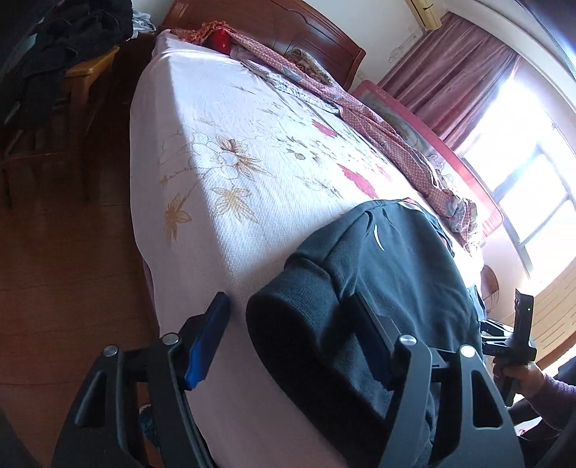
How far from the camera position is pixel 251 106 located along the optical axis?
33.5 cm

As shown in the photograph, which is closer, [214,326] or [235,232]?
[214,326]

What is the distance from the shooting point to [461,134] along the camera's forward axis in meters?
1.49

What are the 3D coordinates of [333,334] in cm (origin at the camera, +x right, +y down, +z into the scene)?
(2.1, 4.2, 9.3)

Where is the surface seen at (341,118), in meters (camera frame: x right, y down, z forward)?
(0.260, -0.593, 0.925)

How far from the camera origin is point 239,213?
153 millimetres

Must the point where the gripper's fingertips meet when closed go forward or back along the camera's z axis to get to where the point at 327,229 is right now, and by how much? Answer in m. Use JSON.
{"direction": "forward", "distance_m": 0.023}

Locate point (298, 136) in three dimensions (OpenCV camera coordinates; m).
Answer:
(0.018, -0.182, 0.349)

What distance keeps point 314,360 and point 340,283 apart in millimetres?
43

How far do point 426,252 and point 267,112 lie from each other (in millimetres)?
357

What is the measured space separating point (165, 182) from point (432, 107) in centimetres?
263.4

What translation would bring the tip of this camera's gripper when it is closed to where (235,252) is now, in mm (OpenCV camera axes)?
(-31, -29, 1)

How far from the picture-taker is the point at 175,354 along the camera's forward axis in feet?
0.21

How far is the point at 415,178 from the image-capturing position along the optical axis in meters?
0.87

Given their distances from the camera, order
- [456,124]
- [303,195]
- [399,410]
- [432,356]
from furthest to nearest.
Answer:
[456,124] > [303,195] > [432,356] > [399,410]

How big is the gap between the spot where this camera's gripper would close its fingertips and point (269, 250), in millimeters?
36

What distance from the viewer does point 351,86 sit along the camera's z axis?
1.81 metres

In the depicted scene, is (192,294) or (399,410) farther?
(192,294)

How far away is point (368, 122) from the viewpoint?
95.7 centimetres

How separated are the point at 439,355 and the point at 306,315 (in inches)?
2.29

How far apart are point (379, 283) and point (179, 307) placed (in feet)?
0.51

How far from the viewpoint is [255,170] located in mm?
200

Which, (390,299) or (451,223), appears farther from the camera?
(451,223)

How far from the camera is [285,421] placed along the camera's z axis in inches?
3.39

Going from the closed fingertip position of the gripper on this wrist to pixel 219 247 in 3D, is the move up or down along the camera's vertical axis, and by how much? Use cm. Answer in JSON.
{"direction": "up", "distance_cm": 3.2}

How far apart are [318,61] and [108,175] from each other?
181.3cm

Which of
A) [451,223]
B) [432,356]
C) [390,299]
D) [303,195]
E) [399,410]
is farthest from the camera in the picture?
[451,223]
